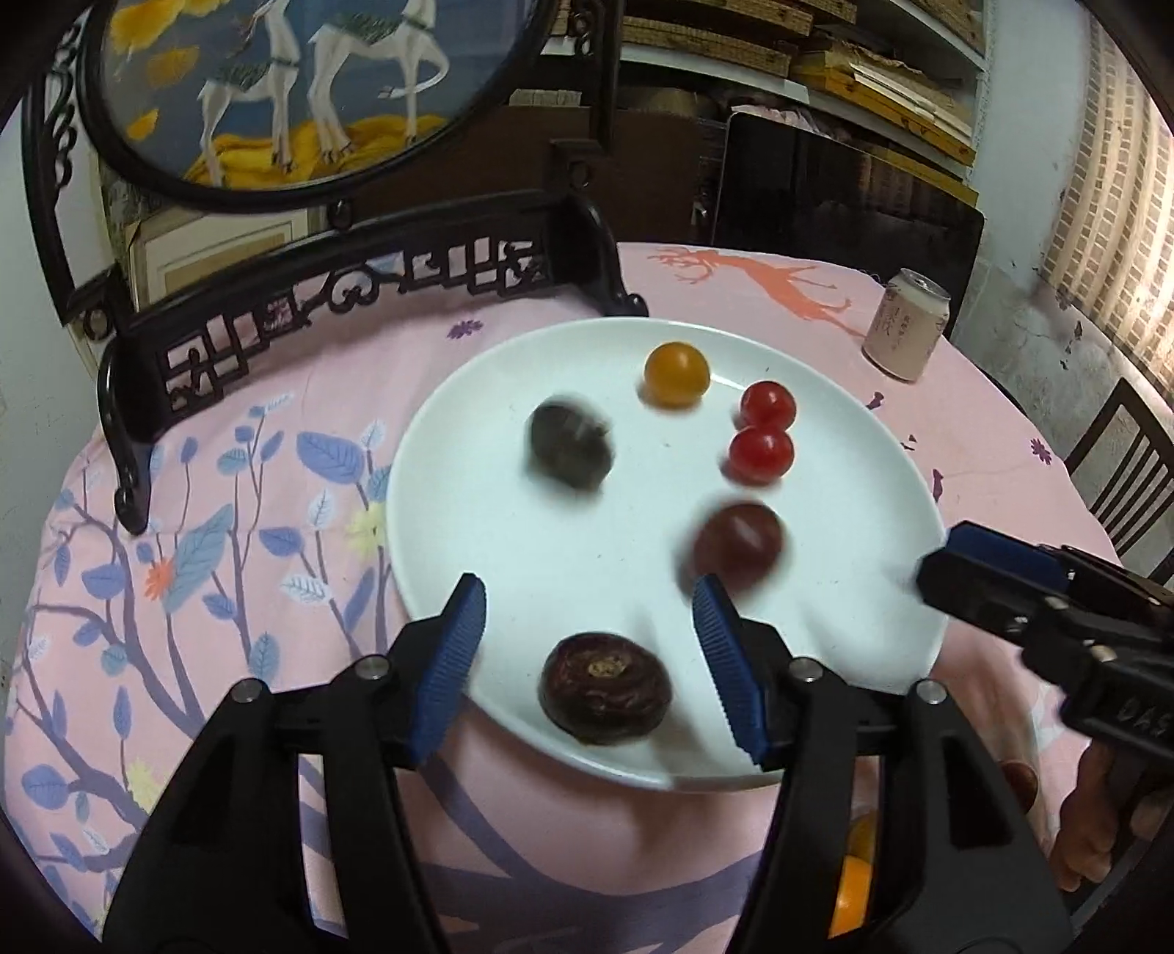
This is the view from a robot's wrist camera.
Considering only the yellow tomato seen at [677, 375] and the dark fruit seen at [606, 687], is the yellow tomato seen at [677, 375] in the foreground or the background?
the background
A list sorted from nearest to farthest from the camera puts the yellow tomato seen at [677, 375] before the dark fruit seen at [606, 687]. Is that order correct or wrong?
wrong
